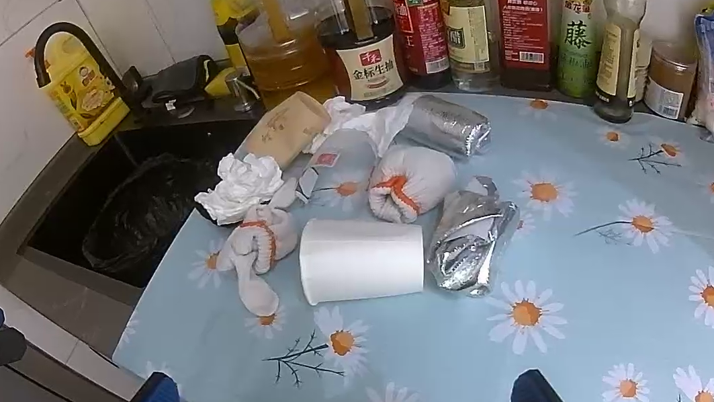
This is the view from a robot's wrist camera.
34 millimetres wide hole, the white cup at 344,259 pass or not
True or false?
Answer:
False
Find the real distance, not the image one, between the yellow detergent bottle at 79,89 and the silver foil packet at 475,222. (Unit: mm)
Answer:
Around 776 millimetres
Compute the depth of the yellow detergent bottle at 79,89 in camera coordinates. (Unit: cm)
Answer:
Around 64.3 centimetres
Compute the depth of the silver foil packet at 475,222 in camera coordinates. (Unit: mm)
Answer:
Around 295 millimetres
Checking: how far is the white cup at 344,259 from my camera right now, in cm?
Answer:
Around 30.1 centimetres
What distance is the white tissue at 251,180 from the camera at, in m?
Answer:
Around 0.375 metres
